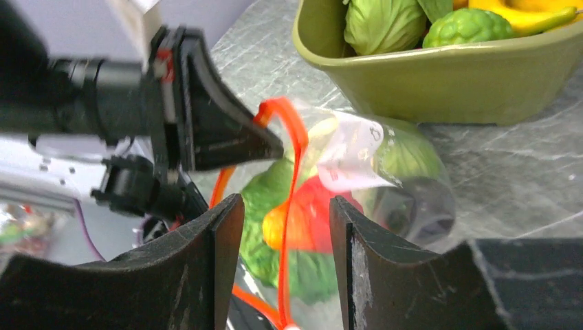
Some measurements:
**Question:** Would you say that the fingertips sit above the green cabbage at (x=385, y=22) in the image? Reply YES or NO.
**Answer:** NO.

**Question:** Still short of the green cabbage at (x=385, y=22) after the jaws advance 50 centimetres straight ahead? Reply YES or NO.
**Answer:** NO.

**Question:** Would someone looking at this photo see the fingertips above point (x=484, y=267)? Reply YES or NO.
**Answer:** YES.

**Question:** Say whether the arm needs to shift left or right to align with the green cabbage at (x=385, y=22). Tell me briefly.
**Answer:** The answer is right.

